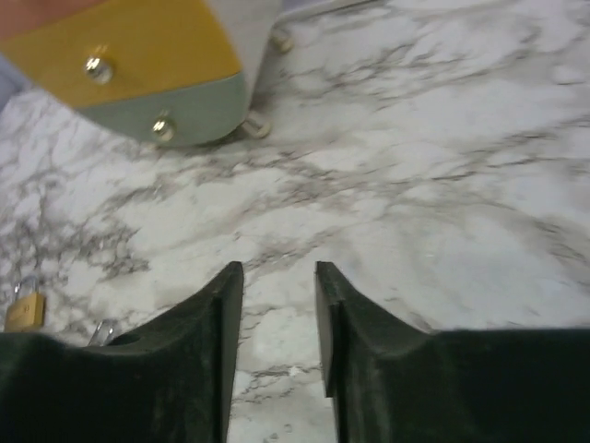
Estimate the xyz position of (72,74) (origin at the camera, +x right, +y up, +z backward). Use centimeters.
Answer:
(-20.2, 13.4, -32.2)

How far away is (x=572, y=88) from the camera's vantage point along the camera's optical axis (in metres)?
0.27

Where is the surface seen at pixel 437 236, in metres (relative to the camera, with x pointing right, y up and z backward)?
(0.103, -0.010, -0.265)

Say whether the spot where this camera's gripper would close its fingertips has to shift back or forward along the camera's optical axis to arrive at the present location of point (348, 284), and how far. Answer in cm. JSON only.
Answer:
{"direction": "back", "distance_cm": 3.7}

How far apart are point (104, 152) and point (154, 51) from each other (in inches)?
10.58

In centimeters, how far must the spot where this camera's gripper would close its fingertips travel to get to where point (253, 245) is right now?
18.1

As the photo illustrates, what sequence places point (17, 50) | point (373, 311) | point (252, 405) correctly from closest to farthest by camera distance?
point (373, 311) → point (252, 405) → point (17, 50)

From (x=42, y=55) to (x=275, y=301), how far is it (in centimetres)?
28.9

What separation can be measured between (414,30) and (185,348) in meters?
0.39

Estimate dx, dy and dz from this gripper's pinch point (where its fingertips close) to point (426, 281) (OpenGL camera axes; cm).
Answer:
(9.8, -2.2, -10.6)

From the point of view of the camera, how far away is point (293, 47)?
0.43 metres

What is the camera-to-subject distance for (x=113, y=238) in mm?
409

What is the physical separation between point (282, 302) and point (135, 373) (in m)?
0.25

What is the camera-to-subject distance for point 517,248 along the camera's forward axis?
0.24 m

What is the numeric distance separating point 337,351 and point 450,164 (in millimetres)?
238

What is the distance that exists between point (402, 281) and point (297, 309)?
0.08 m

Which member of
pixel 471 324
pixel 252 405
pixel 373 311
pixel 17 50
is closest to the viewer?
pixel 373 311

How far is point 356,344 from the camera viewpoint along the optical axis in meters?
0.07

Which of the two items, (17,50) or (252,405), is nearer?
(252,405)

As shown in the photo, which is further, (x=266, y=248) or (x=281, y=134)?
(x=281, y=134)

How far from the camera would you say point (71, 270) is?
0.41m

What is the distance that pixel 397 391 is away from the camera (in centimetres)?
5.2

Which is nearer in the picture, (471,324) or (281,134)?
(471,324)

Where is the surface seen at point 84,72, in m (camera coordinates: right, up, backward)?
(-0.187, 0.132, -0.315)

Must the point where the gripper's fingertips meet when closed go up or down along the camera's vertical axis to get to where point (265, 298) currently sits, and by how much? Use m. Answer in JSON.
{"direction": "down", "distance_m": 0.044}

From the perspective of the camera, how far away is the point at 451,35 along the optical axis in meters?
0.34

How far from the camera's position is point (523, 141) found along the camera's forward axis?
0.884 feet
